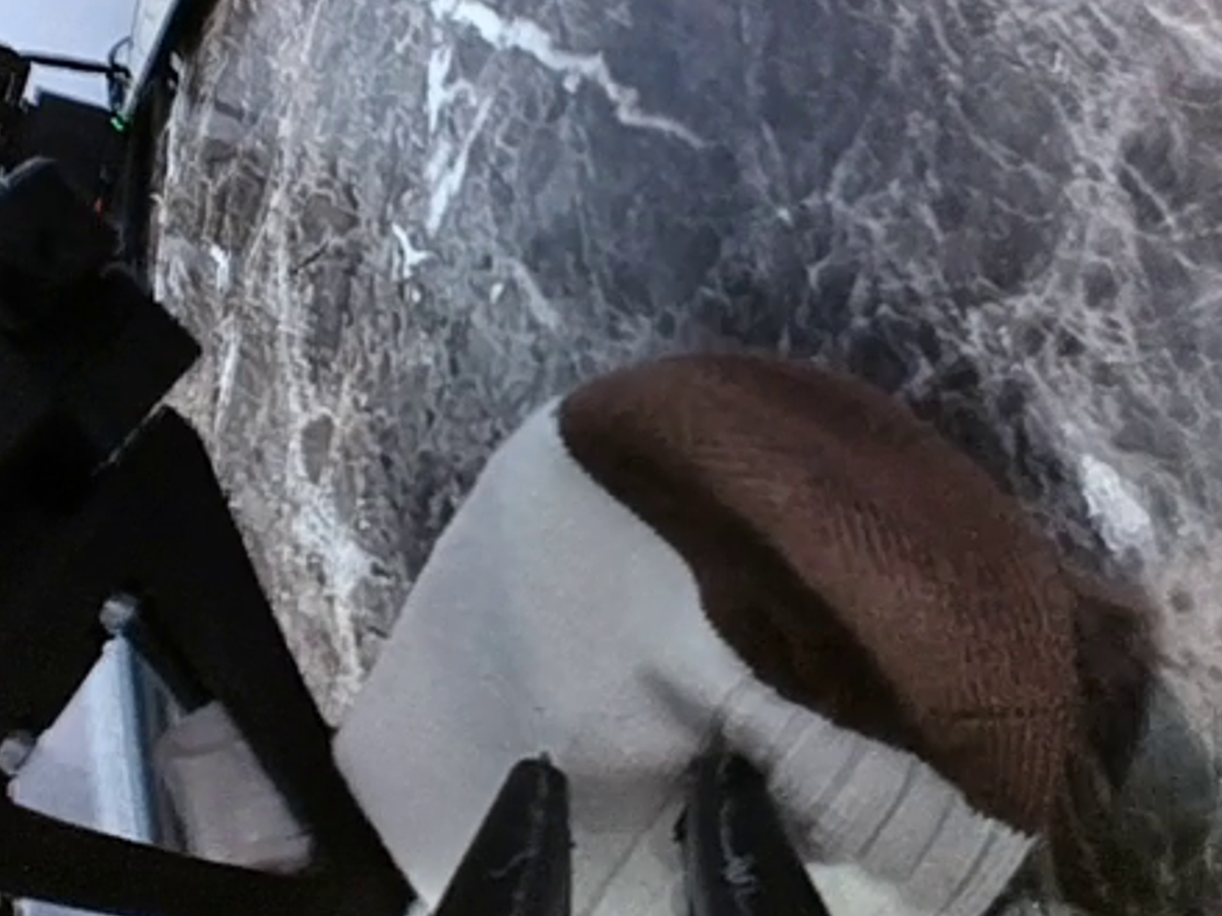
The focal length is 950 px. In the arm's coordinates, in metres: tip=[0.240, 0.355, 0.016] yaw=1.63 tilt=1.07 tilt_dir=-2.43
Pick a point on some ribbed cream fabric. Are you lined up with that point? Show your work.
Ribbed cream fabric: at (552, 636)
Where the gripper would land if it went straight down: (660, 798)
Offset right in the picture ≈ -0.016 m
Offset up in the picture ≈ 0.019 m
Picture right, in the arm's axes = (cos(yaw), sin(yaw)) = (cos(1.63), sin(1.63)) = (-0.059, 0.998)
Picture up, in the arm's axes = (-sin(yaw), cos(yaw)) = (-0.998, -0.059)
Move = offset right × picture right + offset up × picture up = -0.016 × (-0.059, 0.998) + 0.019 × (-0.998, -0.059) = (-0.018, -0.017) m
New position = tip + move = (0.240, 0.355) + (-0.018, -0.017) = (0.222, 0.338) m
Distance to move = √((-0.018)² + (-0.017)²) = 0.025 m
Lined up (within 0.02 m)? 0.025 ≥ 0.02, so no
